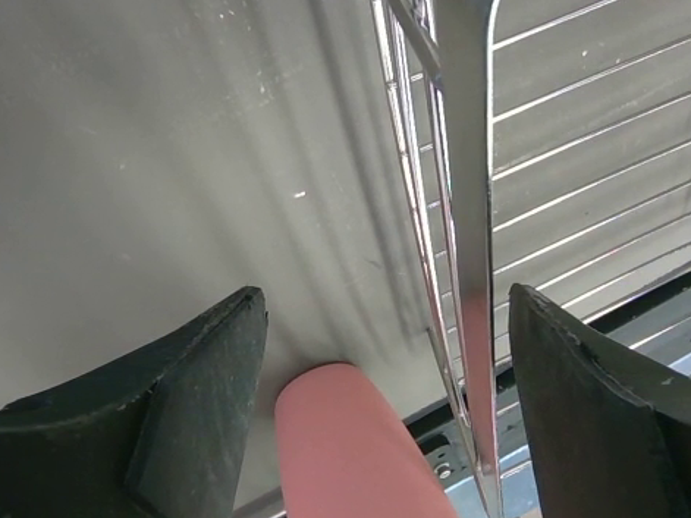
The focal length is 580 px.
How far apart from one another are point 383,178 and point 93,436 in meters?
0.182

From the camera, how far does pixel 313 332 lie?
0.955 ft

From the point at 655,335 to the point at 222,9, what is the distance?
1.401 feet

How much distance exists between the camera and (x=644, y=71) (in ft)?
0.804

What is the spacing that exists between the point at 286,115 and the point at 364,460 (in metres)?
0.160

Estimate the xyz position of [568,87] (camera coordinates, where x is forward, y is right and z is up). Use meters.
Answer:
(0.235, 0.095, 0.073)

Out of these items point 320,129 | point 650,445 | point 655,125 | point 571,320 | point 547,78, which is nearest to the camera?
point 650,445

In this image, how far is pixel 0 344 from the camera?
225 mm

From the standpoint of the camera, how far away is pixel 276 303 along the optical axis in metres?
0.266

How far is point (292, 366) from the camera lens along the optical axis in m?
0.304

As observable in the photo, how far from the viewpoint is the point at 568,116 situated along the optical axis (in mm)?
248

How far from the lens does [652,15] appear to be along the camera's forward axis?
224 millimetres

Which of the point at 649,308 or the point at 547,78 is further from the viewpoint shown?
the point at 649,308

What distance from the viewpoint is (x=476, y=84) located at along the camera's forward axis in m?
0.077

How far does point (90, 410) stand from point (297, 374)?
0.240 m

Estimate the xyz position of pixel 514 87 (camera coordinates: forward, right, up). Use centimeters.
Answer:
(22.5, 6.9, 7.0)

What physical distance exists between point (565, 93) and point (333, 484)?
20.0 centimetres

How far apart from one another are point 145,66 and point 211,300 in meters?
0.109

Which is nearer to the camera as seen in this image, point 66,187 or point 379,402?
point 66,187

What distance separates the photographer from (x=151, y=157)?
192 mm

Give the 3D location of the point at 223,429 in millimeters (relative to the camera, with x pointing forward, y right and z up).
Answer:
(116, -24, -33)

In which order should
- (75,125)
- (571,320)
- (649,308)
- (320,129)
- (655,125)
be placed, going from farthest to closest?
(649,308)
(655,125)
(320,129)
(75,125)
(571,320)

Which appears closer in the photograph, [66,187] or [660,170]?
[66,187]
